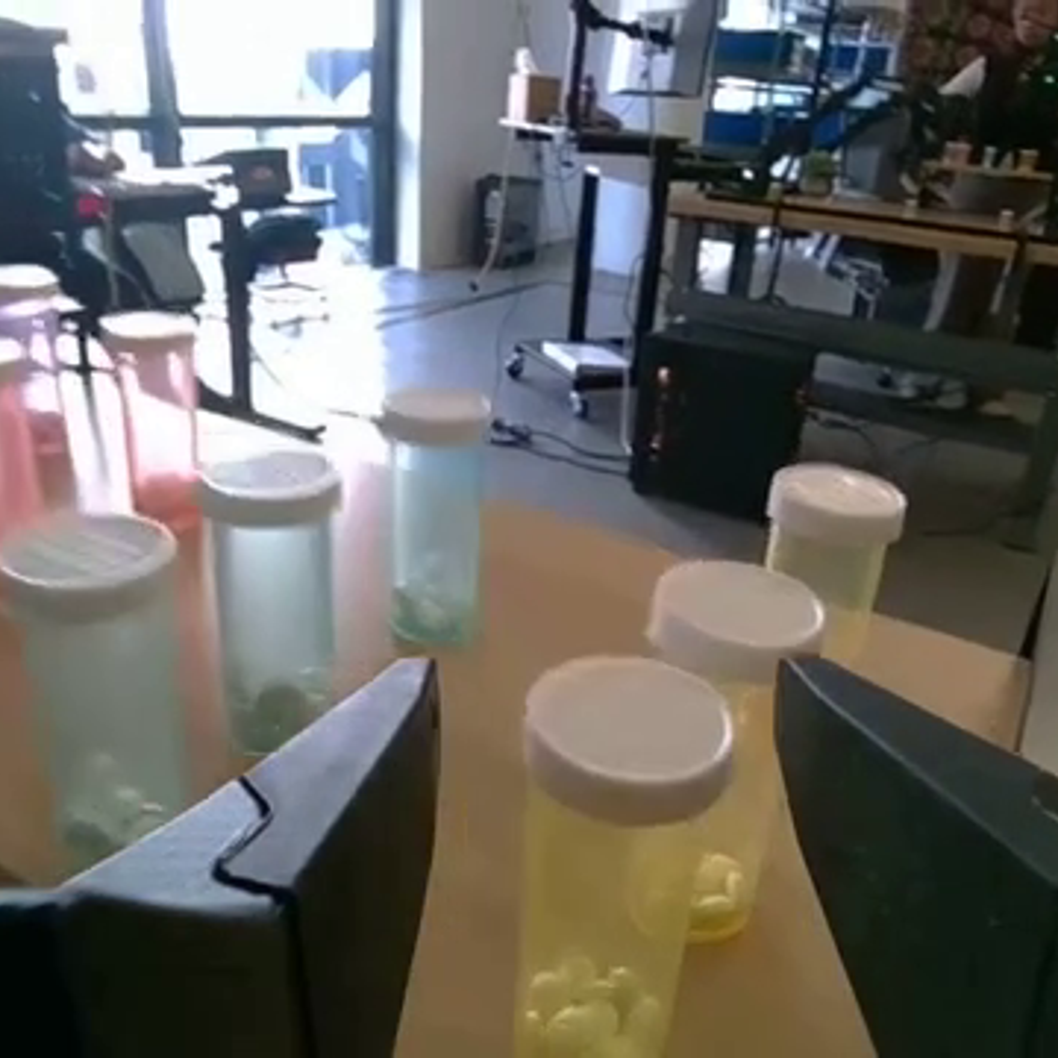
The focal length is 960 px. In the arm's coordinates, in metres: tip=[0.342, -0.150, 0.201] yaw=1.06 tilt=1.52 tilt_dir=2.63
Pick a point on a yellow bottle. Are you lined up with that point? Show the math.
Yellow bottle: at (627, 721)
Where the gripper would land if it went straight down: (614, 788)
Error right in the picture ≈ 0.002 m
Error up in the picture ≈ 0.005 m
Picture right, in the arm's axes = (cos(yaw), sin(yaw)) = (cos(1.06), sin(1.06)) = (0.489, 0.872)
Picture up, in the arm's axes = (-sin(yaw), cos(yaw)) = (-0.872, 0.489)
Move = error right × picture right + error up × picture up = 0.002 × (0.489, 0.872) + 0.005 × (-0.872, 0.489) = (-0.003, 0.004) m
Target = tip + move = (0.342, -0.150) + (-0.003, 0.004) = (0.339, -0.146) m
Length of the move = √((-0.003)² + 0.004²) = 0.005 m
Lined up (within 0.02 m)? 0.005 < 0.02, so yes
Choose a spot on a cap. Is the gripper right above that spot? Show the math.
Cap: at (839, 504)
Where the gripper would land if it went straight down: (614, 788)
Error right in the picture ≈ 0.050 m
Error up in the picture ≈ 0.081 m
Picture right, in the arm's axes = (cos(yaw), sin(yaw)) = (cos(1.06), sin(1.06)) = (0.489, 0.872)
Picture up, in the arm's axes = (-sin(yaw), cos(yaw)) = (-0.872, 0.489)
Move = error right × picture right + error up × picture up = 0.050 × (0.489, 0.872) + 0.081 × (-0.872, 0.489) = (-0.046, 0.083) m
Target = tip + move = (0.342, -0.150) + (-0.046, 0.083) = (0.296, -0.067) m
Length of the move = √((-0.046)² + 0.083²) = 0.095 m
Lined up (within 0.02 m)? 0.095 ≥ 0.02, so no
